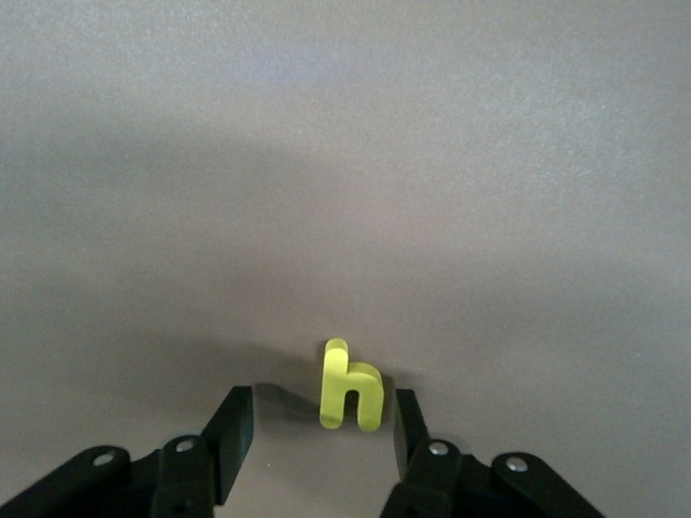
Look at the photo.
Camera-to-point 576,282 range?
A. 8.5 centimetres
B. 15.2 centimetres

B

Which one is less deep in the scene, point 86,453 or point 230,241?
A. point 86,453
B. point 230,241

A

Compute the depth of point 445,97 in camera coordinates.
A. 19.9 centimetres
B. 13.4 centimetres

B

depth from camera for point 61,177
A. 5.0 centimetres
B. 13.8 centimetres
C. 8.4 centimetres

B

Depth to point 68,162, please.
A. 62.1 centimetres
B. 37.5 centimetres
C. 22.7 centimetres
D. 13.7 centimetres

D

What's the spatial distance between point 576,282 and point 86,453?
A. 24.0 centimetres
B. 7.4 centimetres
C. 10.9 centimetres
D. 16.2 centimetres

D

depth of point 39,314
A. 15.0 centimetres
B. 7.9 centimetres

A

